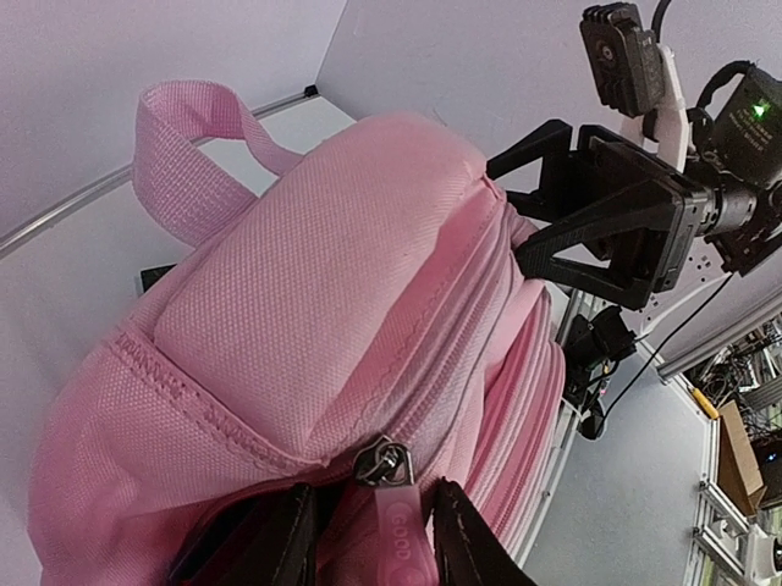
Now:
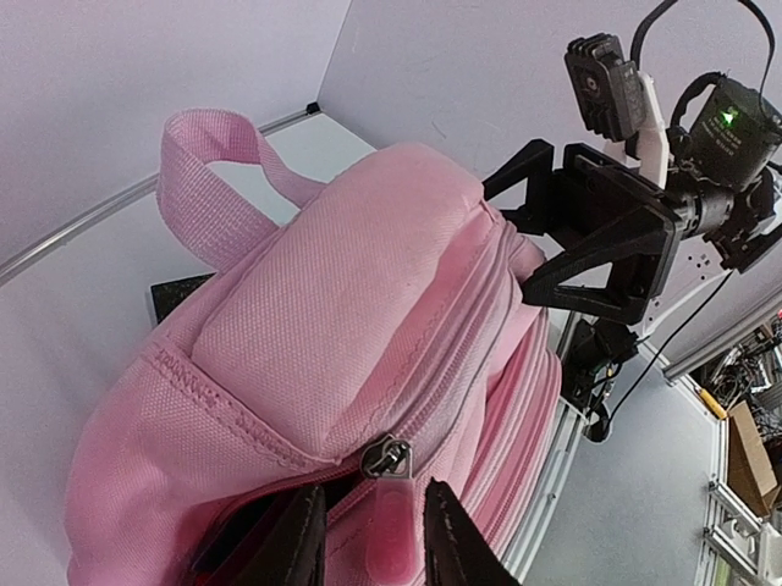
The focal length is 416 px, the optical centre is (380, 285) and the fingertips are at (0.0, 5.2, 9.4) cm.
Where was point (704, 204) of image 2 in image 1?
[725, 199]
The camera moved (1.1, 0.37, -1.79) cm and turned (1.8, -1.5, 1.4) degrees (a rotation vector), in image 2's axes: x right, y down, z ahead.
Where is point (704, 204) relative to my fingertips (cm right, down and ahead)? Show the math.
Same point in image 1: (725, 199)
Lens distortion: too large to triangulate
Depth by eye: about 20.8 cm
Right of the camera: about 20.8 cm
Down from the camera: about -5.2 cm
Offset = (right, down, depth) - fingertips = (20.8, -5.2, 20.8) - (0.0, 5.2, 9.4) = (20.8, -10.4, 11.4) cm
Would closing now pinch that exact spot? no
